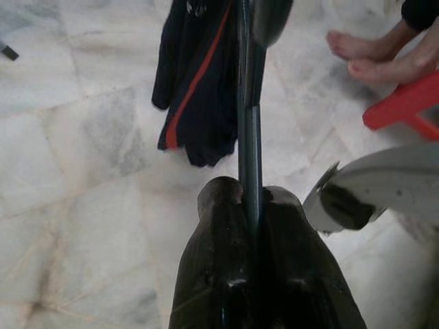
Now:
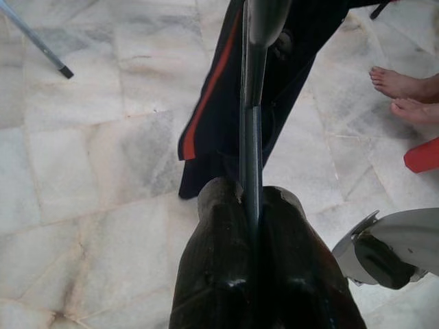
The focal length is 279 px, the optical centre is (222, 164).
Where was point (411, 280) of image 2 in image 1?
[370, 220]
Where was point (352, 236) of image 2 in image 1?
[318, 189]
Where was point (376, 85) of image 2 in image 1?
[332, 49]
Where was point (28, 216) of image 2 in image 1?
out of view
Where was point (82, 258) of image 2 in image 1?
[55, 245]
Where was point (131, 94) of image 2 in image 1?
[87, 73]
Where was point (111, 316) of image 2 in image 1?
[93, 298]
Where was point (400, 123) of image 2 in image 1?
[357, 84]
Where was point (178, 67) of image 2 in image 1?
[134, 42]
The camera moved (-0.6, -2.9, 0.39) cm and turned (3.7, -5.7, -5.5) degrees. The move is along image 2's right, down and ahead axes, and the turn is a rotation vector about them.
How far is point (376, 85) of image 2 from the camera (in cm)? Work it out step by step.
Match in image 1: (332, 49)
Lens distortion: small
Without the rotation = (332, 49) rotated by (-3.7, 5.7, 5.5) degrees = (373, 77)
Shift in y = 77 - 85 = -8 px, too small to triangulate
Estimated depth ~ 96.0 cm
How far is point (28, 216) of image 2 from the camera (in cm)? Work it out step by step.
Match in image 1: out of view, so can't triangulate
Estimated depth ~ 70.4 cm
